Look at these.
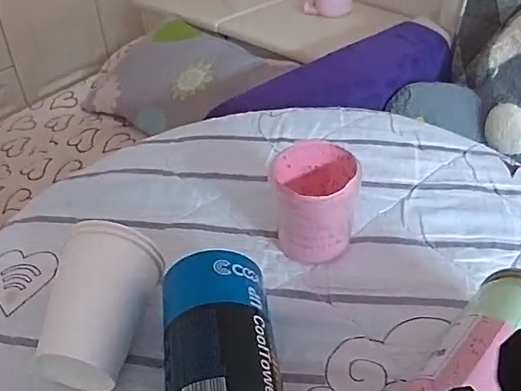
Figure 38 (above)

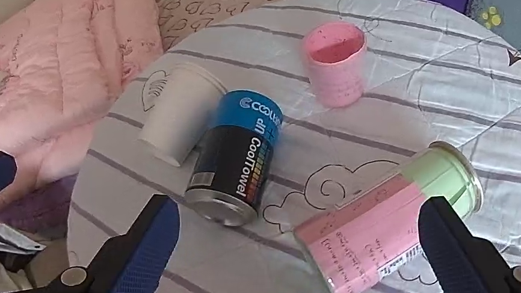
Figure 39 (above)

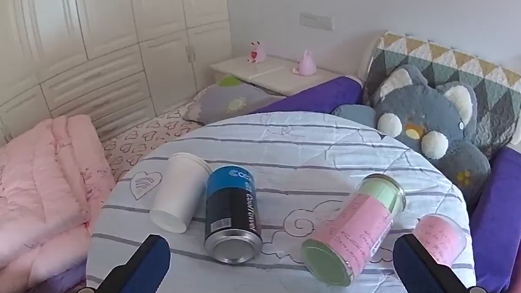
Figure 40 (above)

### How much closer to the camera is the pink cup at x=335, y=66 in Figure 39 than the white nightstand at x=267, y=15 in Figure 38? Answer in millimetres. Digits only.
1078

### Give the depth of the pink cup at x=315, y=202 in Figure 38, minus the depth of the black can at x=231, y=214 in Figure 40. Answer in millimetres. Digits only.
62

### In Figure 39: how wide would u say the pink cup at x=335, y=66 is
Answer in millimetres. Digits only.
57

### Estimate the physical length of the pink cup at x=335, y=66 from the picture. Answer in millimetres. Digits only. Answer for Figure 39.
90

